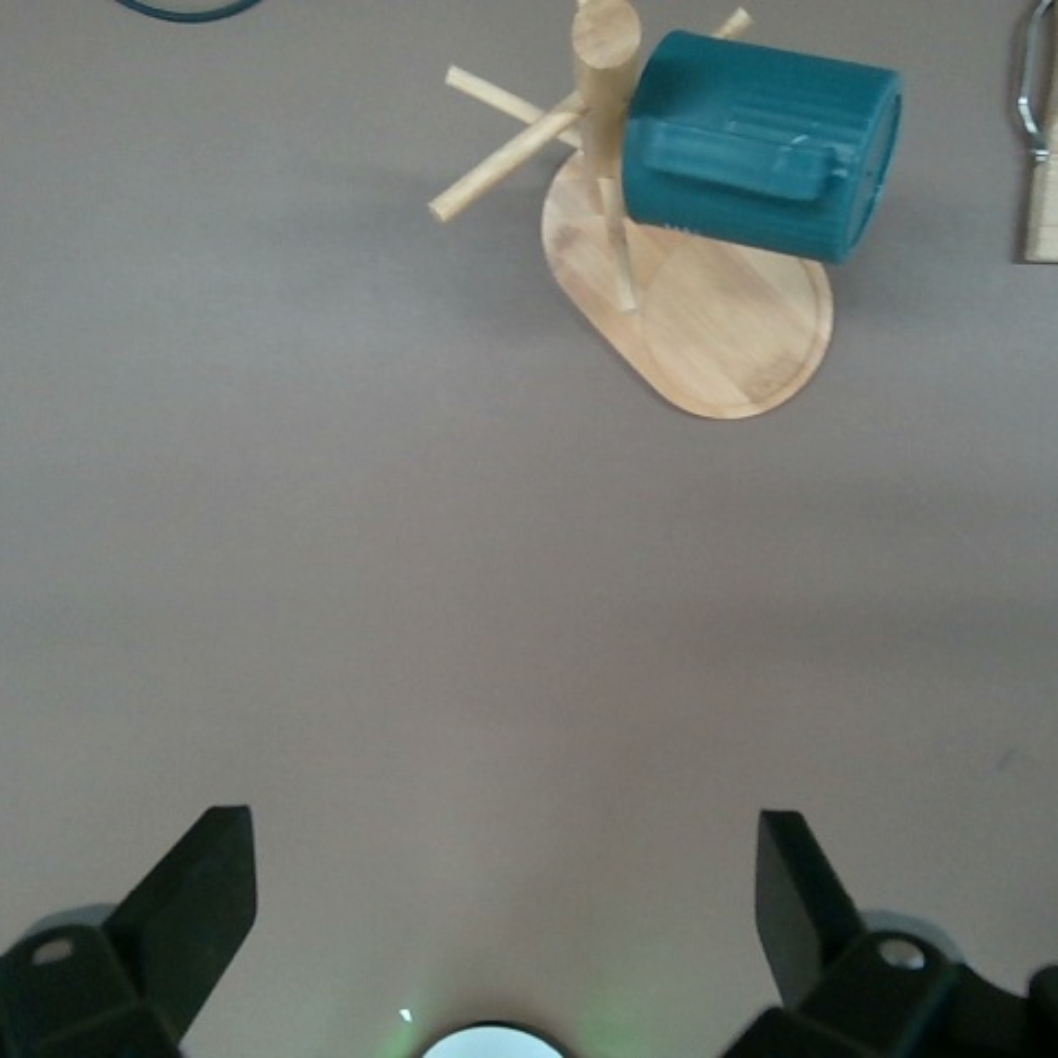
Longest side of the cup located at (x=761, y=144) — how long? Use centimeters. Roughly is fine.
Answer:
I'd put the cup located at (x=761, y=144) at 11 centimeters.
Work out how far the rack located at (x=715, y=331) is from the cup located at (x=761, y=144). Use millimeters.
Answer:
It's about 258 millimeters.
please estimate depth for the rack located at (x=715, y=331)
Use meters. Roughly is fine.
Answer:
0.58 meters.
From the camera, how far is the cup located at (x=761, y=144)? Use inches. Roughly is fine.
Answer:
I'd say 13 inches.
